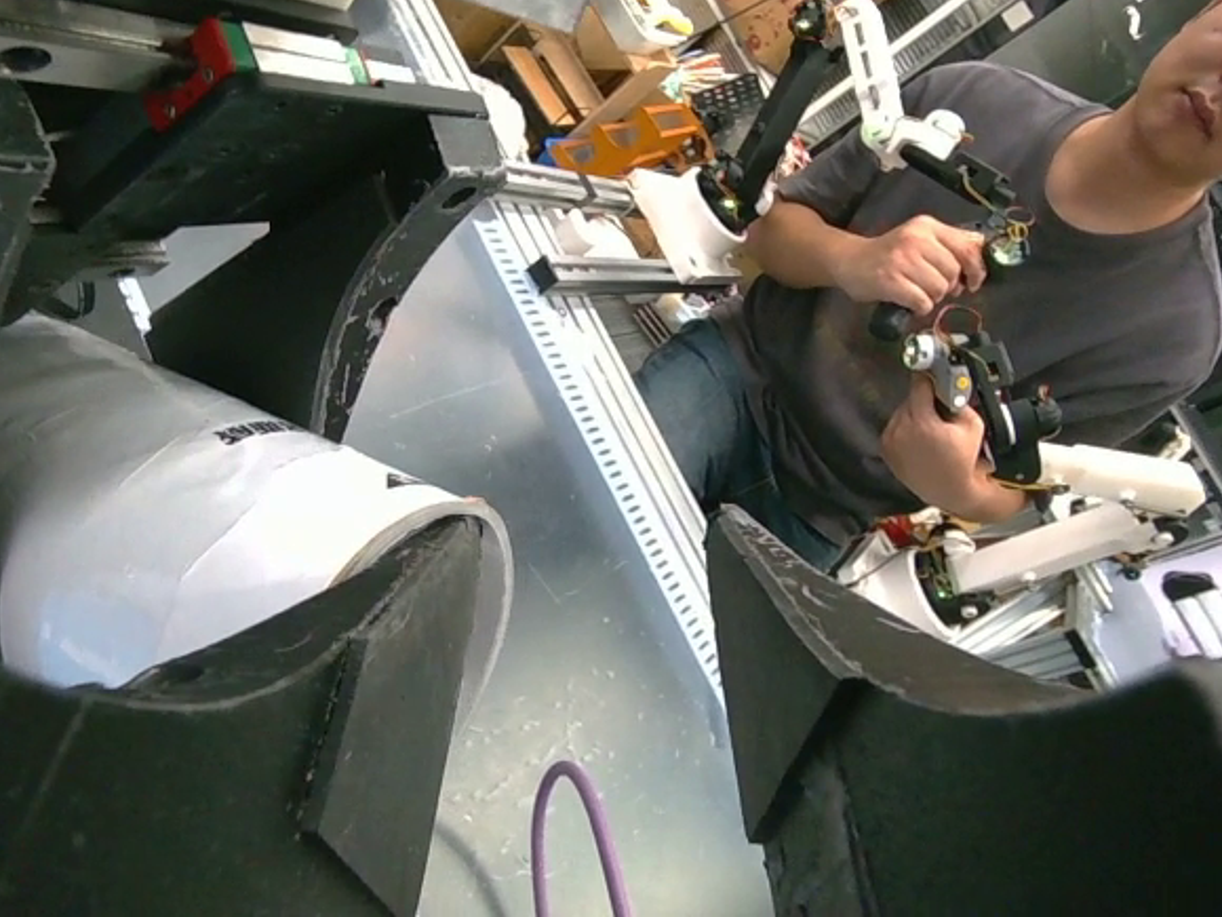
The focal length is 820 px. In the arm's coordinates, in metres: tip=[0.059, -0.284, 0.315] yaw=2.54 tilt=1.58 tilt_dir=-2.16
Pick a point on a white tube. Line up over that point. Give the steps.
White tube: pixel (165, 515)
Going straight down, the gripper lands at: (28, 838)
Offset right in the picture ≈ -0.061 m, ignoring height (the point only appears right of the landing spot because of the viewpoint)
Offset up in the picture ≈ -0.015 m, ignoring height (the point only appears above the landing spot because of the viewpoint)
Picture right, in the arm's axes = (cos(yaw), sin(yaw)) = (cos(2.54), sin(2.54)) = (-0.824, 0.566)
Picture up, in the arm's axes = (-sin(yaw), cos(yaw)) = (-0.566, -0.824)
Move = offset right · picture right + offset up · picture up = -0.061 · (-0.824, 0.566) + (-0.015) · (-0.566, -0.824) = (0.059, -0.022) m
Goal = tip + move = (0.059, -0.284) + (0.059, -0.022) = (0.118, -0.306) m
Length of the move = √(0.059² + (-0.022)²) = 0.063 m
Lined up to begin with (within 0.02 m)? 0.063 ≥ 0.02, so no
